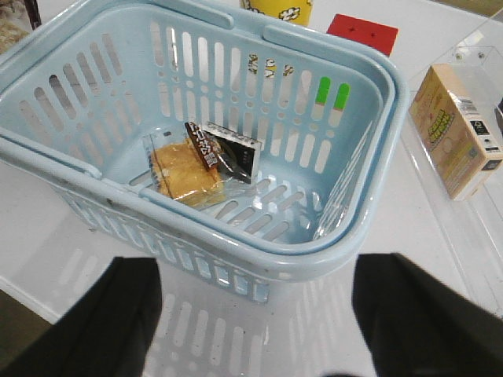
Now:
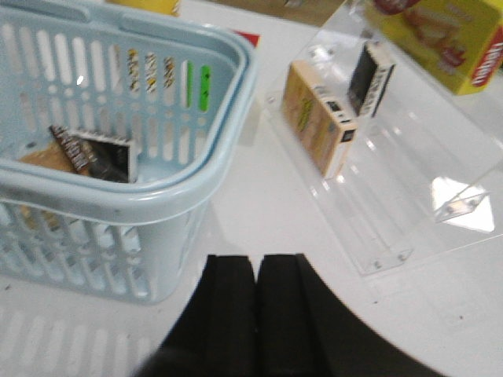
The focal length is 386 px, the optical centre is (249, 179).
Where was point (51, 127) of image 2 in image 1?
[188, 123]
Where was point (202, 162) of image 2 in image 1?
[346, 228]
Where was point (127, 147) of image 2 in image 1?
[253, 150]
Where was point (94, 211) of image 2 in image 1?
[247, 265]
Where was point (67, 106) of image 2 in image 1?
[201, 100]
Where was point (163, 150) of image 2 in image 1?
[286, 151]
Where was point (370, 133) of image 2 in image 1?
out of view
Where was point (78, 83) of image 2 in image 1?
[214, 82]
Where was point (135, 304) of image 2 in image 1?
[251, 302]
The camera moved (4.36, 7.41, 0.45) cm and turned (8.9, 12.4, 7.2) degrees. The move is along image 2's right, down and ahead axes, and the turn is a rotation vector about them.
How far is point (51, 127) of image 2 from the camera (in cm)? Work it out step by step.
In image 1: (188, 123)
Lens distortion: small
Without the rotation = (188, 123) rotated by (-8.9, -12.4, -7.2) degrees = (96, 196)
Parallax in y = 196 - 127 = 69 px
Pixels from centre = 196 - 179 = 17 px
Depth = (focal length × move down - pixels from centre × move ahead) / parallax = (386 × 7.41 - 17 × 0.45) / 69 = (2860.26 - 7.65) / 69 = 2852.61 / 69 = 41.3 cm
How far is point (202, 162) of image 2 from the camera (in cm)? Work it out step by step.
In image 1: (346, 228)
Lens distortion: small
Without the rotation = (346, 228) rotated by (-8.9, -12.4, -7.2) degrees = (271, 281)
Parallax in y = 281 - 162 = 119 px
Pixels from centre = 281 - 179 = 102 px
Depth = (focal length × move down - pixels from centre × move ahead) / parallax = (386 × 7.41 - 102 × 0.45) / 119 = (2860.26 - 45.9) / 119 = 2814.36 / 119 = 23.7 cm
